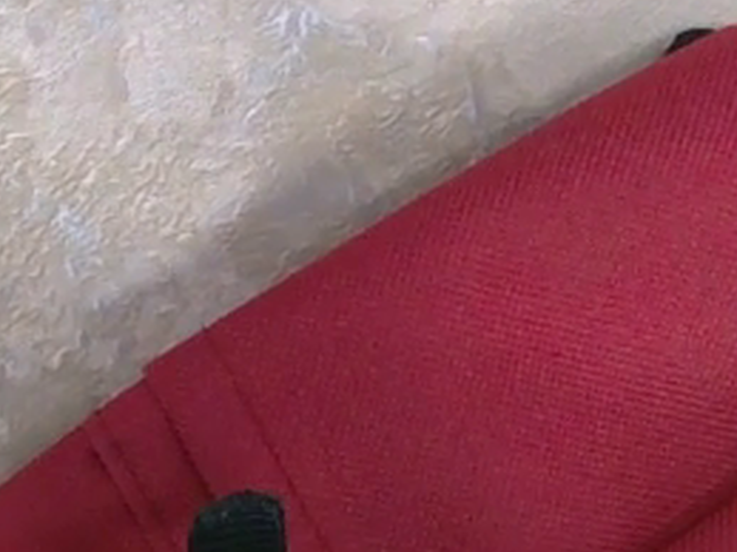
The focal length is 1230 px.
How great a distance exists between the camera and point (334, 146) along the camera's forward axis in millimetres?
186

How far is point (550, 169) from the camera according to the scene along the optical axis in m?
0.178

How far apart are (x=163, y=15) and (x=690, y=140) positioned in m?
0.076

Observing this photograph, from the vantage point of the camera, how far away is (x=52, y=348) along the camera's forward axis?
0.564 feet

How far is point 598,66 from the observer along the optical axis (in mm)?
204

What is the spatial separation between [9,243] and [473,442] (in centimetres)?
7.0

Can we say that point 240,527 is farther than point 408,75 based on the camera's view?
No

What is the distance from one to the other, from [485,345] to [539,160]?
2.8 centimetres

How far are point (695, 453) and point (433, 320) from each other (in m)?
0.042

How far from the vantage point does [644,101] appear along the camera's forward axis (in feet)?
0.600

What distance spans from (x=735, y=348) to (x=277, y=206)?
69mm

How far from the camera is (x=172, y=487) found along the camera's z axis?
0.559ft

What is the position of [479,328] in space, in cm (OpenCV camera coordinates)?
(1.5, 0.8, 17.2)

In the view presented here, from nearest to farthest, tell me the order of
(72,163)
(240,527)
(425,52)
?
(240,527) → (72,163) → (425,52)

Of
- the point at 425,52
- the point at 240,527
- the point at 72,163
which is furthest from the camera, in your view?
the point at 425,52

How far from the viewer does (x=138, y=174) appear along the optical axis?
17.4cm

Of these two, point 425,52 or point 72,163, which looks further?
point 425,52

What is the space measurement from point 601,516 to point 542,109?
0.219 feet

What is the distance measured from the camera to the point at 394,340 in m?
0.171

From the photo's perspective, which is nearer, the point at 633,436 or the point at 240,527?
the point at 240,527

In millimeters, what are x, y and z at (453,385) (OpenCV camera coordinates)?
(12, 16, 171)

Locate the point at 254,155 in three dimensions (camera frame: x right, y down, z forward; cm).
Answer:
(-1.7, -1.7, 18.1)

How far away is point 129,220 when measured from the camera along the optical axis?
17.5cm
